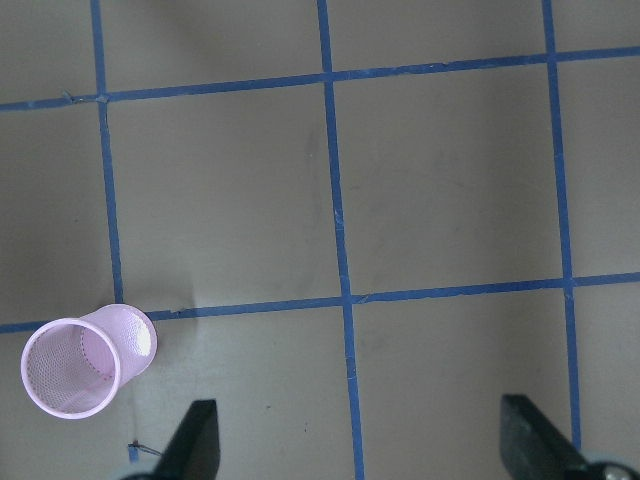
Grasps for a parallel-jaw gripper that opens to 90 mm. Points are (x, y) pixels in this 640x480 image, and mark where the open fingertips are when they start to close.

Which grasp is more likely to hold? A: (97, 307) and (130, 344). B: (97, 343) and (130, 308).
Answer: B

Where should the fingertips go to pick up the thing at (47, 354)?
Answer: [[87, 299], [90, 335]]

